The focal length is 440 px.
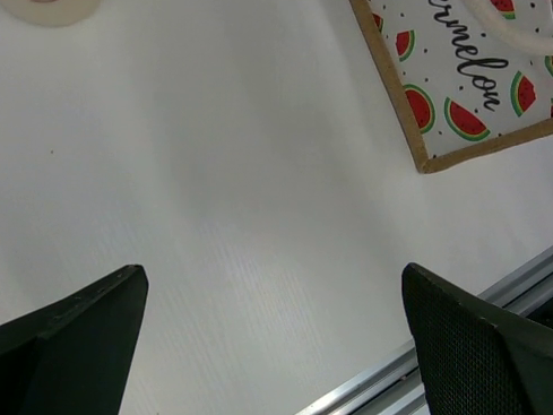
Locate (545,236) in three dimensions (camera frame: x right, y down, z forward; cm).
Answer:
(29.6, 3.2, 48.7)

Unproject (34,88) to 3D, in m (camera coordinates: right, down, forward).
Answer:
(-0.165, -0.081, 0.298)

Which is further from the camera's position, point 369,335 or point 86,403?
point 369,335

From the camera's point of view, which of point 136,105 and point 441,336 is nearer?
point 441,336

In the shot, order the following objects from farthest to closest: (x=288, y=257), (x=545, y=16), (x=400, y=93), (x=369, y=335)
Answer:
(x=400, y=93) → (x=369, y=335) → (x=288, y=257) → (x=545, y=16)

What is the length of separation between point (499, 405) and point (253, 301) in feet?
0.899

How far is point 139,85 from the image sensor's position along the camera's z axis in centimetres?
32.6

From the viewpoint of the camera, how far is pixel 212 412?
32.4 centimetres

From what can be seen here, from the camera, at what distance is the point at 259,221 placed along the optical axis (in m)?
0.354

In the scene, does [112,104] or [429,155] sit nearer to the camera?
[112,104]

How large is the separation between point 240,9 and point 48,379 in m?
0.340

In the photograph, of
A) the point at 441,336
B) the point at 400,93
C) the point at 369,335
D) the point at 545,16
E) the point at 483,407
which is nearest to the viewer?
the point at 483,407

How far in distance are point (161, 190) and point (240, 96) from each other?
0.100m

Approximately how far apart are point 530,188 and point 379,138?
20.3cm

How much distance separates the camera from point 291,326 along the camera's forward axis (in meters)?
0.357

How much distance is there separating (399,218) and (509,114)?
4.92 inches

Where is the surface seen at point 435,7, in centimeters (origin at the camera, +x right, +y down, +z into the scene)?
(12.4, -15.6, 34.9)

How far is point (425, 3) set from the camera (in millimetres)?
354

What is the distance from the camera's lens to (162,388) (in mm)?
312

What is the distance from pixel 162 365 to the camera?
0.313m

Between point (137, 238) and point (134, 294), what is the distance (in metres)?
0.185

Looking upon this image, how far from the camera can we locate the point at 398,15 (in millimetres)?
381

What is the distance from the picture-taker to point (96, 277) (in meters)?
0.302
